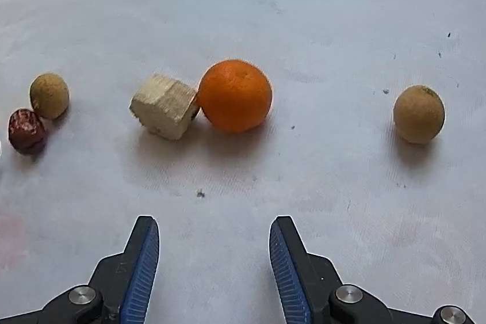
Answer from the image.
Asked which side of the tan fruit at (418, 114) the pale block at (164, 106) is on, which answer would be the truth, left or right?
left
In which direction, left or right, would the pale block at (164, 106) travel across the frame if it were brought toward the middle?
right
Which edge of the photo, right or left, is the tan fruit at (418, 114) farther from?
left
